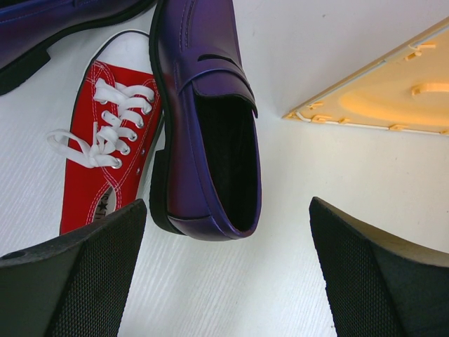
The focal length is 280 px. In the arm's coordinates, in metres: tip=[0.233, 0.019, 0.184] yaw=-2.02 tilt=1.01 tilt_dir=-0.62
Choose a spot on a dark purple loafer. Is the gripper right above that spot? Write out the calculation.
Dark purple loafer: at (206, 192)
Where the gripper would land: (203, 202)
Error right in the picture ≈ 0.002 m
Error up in the picture ≈ 0.008 m
Picture right, in the arm's axes = (cos(yaw), sin(yaw)) = (cos(-2.02), sin(-2.02)) = (-0.434, -0.901)
Picture up, in the arm's axes = (-sin(yaw), cos(yaw)) = (0.901, -0.434)
Move = error right * picture right + error up * picture up = 0.002 * (-0.434, -0.901) + 0.008 * (0.901, -0.434) = (0.006, -0.005) m
Goal = tip + move = (0.233, 0.019) + (0.006, -0.005) = (0.239, 0.014) m
Distance to move = sqrt(0.006^2 + (-0.005)^2) = 0.008 m
Lined up (within 0.02 m)? 0.008 < 0.02, so yes
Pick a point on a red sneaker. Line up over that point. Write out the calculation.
Red sneaker: at (116, 119)
Where the gripper would land: (203, 202)
Error right in the picture ≈ -0.075 m
Error up in the picture ≈ 0.079 m
Picture right, in the arm's axes = (cos(yaw), sin(yaw)) = (cos(-2.02), sin(-2.02)) = (-0.434, -0.901)
Picture up, in the arm's axes = (-sin(yaw), cos(yaw)) = (0.901, -0.434)
Move = error right * picture right + error up * picture up = -0.075 * (-0.434, -0.901) + 0.079 * (0.901, -0.434) = (0.104, 0.033) m
Goal = tip + move = (0.233, 0.019) + (0.104, 0.033) = (0.337, 0.052) m
Distance to move = sqrt(0.104^2 + 0.033^2) = 0.109 m
Lined up to begin with (within 0.02 m)? 0.109 >= 0.02, so no
